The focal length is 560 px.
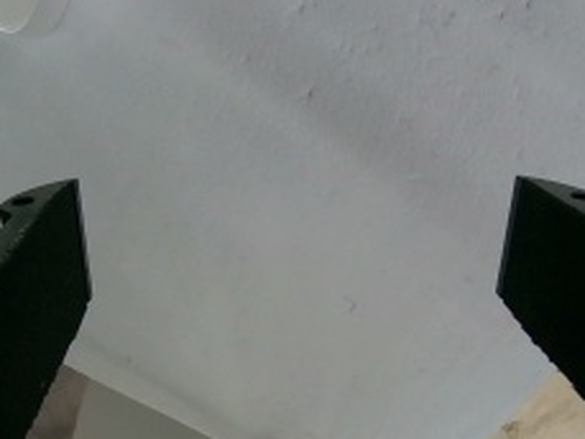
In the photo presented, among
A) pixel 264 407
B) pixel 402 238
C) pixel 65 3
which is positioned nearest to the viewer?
pixel 65 3

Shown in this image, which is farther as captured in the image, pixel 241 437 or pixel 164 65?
pixel 241 437

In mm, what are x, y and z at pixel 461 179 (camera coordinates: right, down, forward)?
(71, -17, 243)

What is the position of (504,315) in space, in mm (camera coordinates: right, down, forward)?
(97, 44, 266)

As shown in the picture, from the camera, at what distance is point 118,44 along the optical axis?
0.214 m

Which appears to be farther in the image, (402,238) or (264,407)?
(264,407)

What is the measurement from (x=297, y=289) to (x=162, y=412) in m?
0.094

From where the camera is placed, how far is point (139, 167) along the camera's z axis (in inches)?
9.09

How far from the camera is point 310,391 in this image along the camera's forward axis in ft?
0.896

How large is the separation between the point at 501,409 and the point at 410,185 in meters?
0.127

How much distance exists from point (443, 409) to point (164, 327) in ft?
0.465

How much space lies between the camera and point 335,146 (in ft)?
0.768

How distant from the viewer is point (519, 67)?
229mm

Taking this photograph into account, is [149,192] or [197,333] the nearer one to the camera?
[149,192]

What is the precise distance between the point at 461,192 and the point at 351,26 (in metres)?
0.084

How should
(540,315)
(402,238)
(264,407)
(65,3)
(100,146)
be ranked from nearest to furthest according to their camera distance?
(540,315)
(65,3)
(100,146)
(402,238)
(264,407)

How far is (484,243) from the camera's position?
0.831ft

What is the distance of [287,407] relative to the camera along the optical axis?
0.275 meters

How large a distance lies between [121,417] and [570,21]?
570 mm

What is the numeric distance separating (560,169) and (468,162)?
39mm

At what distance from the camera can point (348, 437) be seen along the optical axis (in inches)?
11.16

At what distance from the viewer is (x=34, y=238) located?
8.1cm

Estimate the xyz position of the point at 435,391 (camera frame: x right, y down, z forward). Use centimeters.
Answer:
(6.8, 8.3, 27.7)
